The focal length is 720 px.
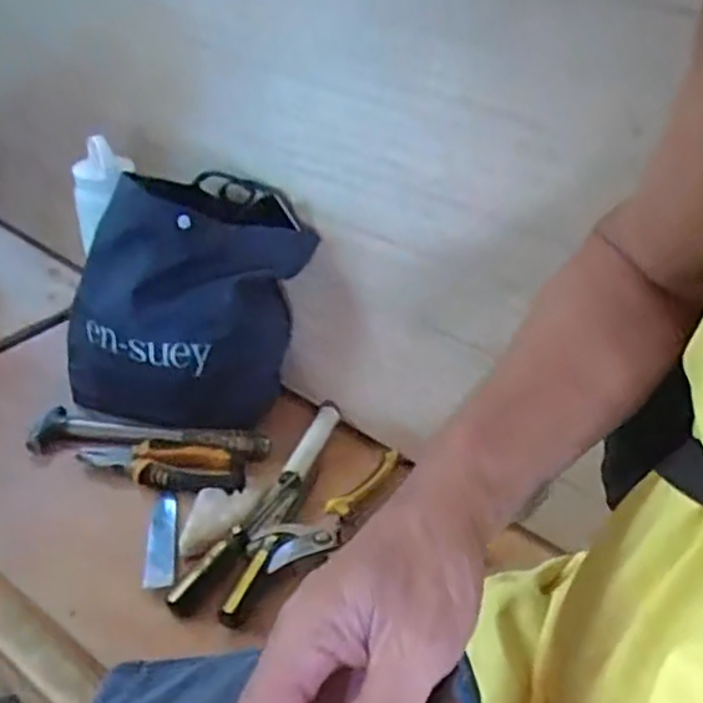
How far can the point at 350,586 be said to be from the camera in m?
0.279

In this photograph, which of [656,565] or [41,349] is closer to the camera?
[656,565]

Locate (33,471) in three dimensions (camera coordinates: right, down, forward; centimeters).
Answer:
(-30.4, 11.5, 68.9)

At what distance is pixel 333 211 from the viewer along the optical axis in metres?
0.717

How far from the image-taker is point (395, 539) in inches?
11.56

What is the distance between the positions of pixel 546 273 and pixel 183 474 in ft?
1.235

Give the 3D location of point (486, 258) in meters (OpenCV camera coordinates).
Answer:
(0.117, -0.080, 0.623)

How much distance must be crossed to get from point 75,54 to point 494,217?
564mm

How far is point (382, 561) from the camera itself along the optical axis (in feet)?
0.937

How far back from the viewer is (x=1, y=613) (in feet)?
2.097

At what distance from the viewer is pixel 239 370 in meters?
0.713

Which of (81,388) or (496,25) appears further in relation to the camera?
(81,388)

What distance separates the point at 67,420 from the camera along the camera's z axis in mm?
723

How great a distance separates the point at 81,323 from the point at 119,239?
0.108m

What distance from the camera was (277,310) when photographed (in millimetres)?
723

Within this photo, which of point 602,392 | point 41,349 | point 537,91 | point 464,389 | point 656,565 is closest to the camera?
point 656,565

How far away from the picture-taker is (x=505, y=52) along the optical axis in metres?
0.624

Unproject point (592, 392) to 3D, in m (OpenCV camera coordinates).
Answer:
(0.124, 0.021, 0.370)

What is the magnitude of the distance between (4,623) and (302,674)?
0.475m

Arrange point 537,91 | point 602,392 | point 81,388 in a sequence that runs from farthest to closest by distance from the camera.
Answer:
point 81,388 > point 537,91 > point 602,392

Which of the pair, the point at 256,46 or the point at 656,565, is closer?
the point at 656,565

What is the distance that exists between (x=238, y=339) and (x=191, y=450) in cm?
11.6

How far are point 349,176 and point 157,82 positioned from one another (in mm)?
375
